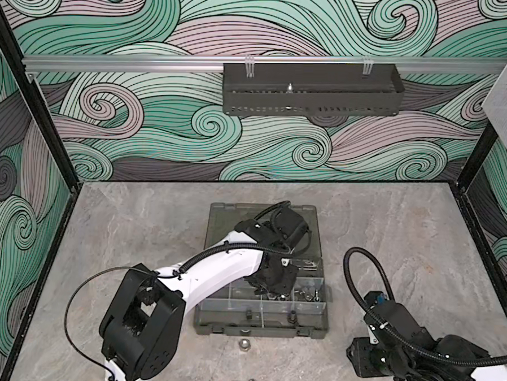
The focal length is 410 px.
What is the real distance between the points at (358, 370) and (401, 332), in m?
0.146
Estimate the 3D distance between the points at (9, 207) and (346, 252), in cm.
77.3
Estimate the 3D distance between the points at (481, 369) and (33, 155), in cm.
107.3
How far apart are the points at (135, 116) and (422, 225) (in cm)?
84.4
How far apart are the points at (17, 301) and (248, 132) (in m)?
0.724
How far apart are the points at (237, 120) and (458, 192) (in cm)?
71.4
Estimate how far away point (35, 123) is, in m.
1.076
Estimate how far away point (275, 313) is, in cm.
95.6
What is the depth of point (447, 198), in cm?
120.4
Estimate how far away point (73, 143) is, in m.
1.170
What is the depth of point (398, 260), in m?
1.063
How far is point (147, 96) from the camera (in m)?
1.059
